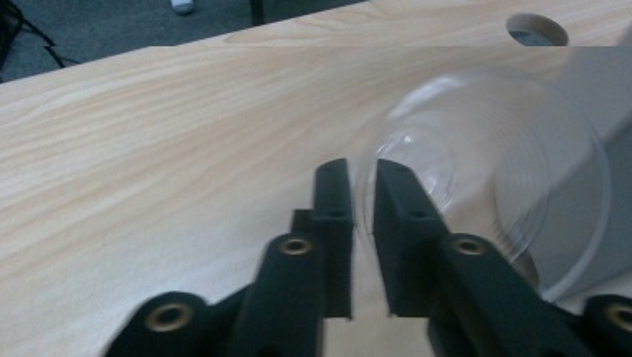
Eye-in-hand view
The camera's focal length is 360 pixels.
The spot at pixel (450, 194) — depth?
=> 196 millimeters.
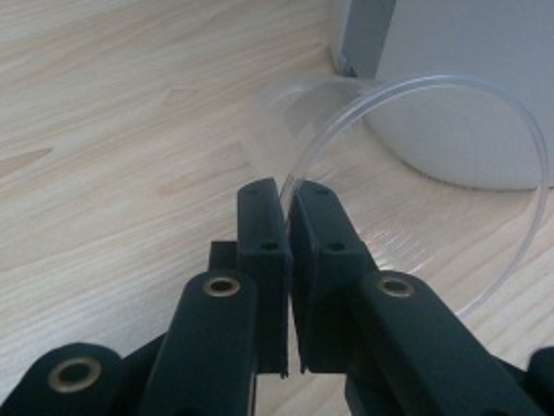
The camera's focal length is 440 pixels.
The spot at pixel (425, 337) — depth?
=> 63 millimeters.
